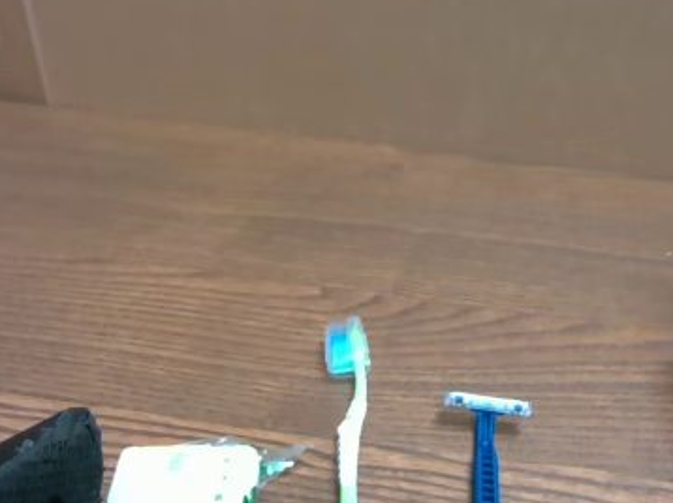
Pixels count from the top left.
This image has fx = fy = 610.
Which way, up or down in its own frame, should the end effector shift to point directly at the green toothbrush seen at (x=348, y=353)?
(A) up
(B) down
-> B
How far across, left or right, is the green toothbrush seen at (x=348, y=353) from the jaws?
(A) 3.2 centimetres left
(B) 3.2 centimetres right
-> A
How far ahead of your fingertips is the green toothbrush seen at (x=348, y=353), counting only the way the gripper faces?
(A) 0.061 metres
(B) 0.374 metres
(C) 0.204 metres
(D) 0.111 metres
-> C
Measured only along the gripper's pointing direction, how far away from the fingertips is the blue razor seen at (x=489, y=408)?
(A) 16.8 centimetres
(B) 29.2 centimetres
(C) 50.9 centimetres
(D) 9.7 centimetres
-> A
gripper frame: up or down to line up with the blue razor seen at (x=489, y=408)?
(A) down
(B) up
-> A
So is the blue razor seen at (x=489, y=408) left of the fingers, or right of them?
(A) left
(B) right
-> B
